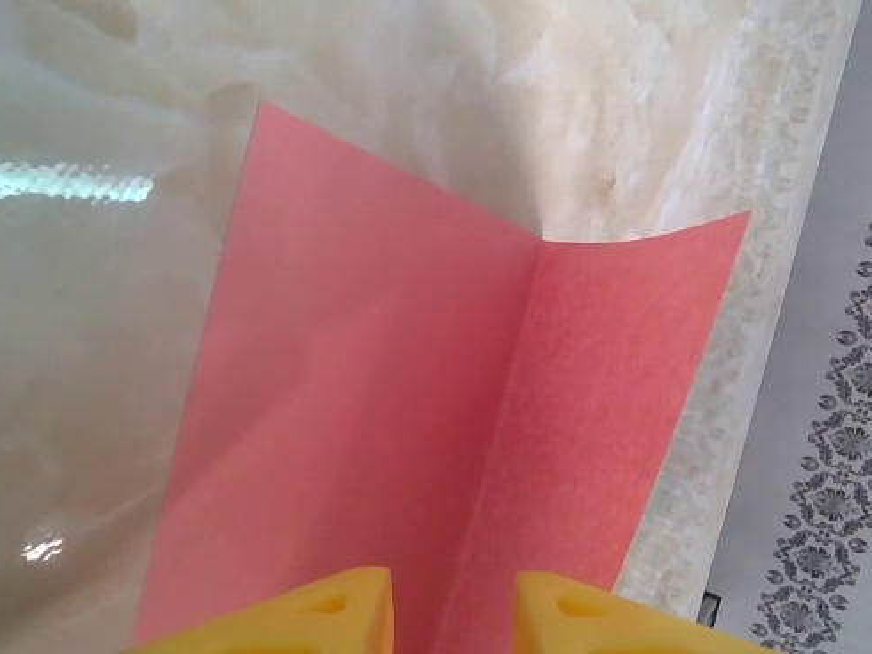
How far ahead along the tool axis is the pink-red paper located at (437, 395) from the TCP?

Approx. 6.9 cm.

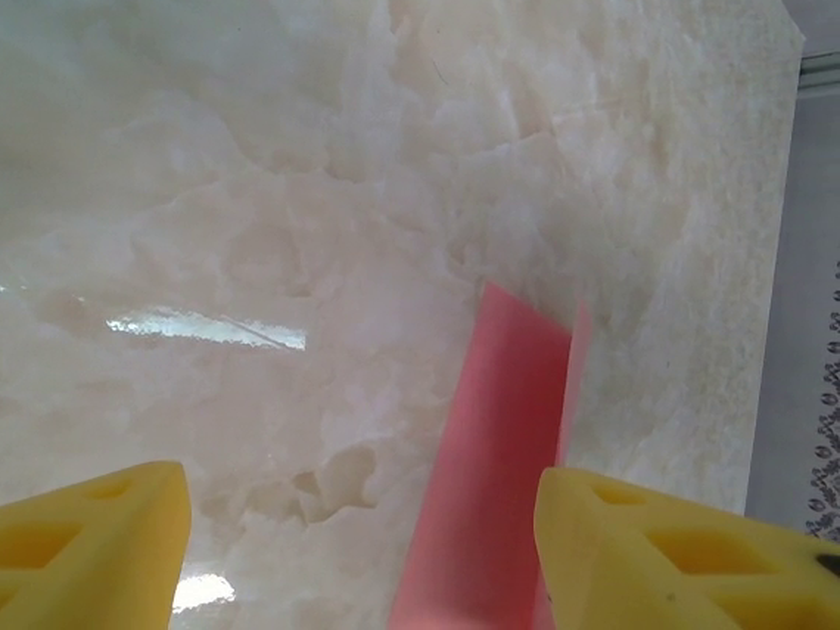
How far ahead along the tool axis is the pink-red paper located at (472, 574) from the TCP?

Approx. 12.5 cm.

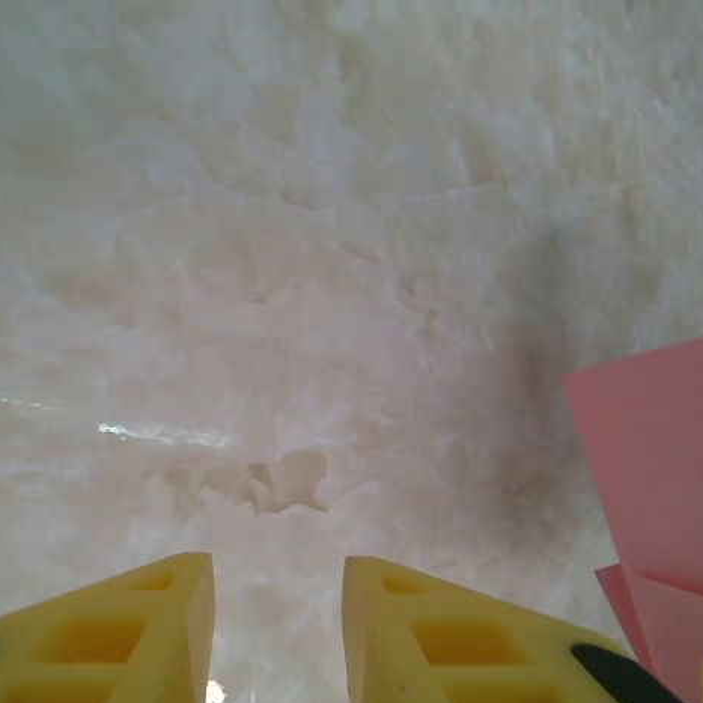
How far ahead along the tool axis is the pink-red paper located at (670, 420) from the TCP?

Approx. 13.3 cm.

